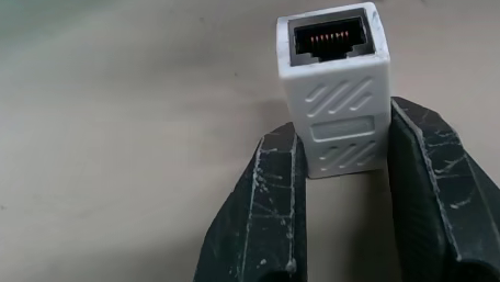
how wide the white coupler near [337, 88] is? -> I'd put it at 1.9cm.
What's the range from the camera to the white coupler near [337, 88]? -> It's about 8.2cm away.
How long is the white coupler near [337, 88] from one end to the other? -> Estimated 3.6cm.
